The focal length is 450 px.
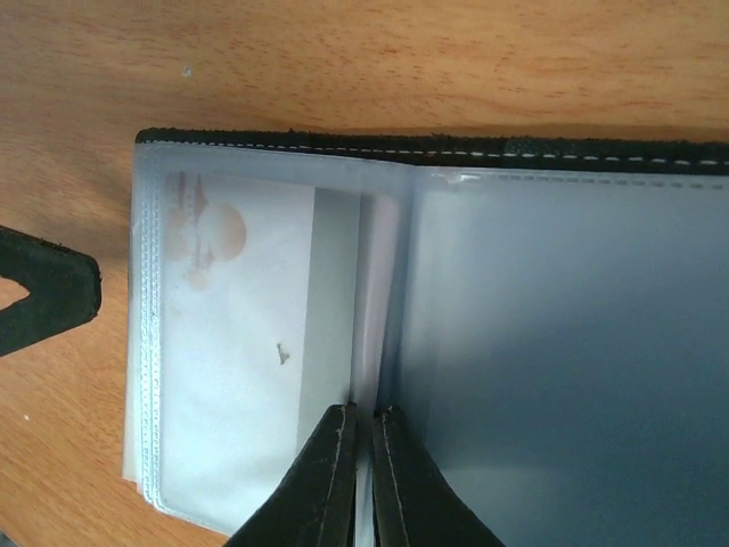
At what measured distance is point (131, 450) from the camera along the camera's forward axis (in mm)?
124

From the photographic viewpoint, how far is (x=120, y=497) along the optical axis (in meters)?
0.152

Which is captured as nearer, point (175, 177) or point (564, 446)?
point (564, 446)

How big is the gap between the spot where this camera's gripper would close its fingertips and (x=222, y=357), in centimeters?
3.7

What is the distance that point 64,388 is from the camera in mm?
161

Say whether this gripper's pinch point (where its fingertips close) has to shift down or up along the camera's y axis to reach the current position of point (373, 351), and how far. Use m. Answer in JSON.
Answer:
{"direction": "up", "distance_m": 0.018}

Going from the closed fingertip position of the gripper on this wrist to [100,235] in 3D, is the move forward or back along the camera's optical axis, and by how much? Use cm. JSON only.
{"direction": "forward", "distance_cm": 4.4}

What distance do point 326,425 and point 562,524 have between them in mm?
50

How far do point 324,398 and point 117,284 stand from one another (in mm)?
82

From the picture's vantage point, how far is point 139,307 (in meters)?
0.114

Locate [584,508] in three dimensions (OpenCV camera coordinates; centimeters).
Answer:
(4.2, 4.5, 8.3)

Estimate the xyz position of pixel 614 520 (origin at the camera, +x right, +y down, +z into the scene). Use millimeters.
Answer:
(46, 46, 81)

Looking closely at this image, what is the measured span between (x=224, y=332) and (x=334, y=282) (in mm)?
32

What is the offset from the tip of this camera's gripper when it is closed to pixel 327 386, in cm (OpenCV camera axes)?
(-0.8, -0.9, 0.0)

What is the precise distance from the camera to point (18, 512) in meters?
0.189

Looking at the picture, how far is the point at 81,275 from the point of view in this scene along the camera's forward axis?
4.27 inches

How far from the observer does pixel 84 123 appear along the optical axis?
0.136 m

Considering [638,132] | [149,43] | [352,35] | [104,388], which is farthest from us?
[104,388]

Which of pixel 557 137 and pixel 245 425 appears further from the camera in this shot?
pixel 245 425

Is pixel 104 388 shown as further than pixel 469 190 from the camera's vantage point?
Yes

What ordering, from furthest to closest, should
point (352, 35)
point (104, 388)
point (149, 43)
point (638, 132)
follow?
1. point (104, 388)
2. point (149, 43)
3. point (352, 35)
4. point (638, 132)

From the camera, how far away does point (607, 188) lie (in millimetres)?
74

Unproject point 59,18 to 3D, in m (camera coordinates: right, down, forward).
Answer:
(-0.092, -0.077, 0.135)

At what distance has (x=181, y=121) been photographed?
0.384 feet

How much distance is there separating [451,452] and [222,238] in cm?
6.8

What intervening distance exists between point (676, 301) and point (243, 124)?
0.096 m

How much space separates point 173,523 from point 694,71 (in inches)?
6.76
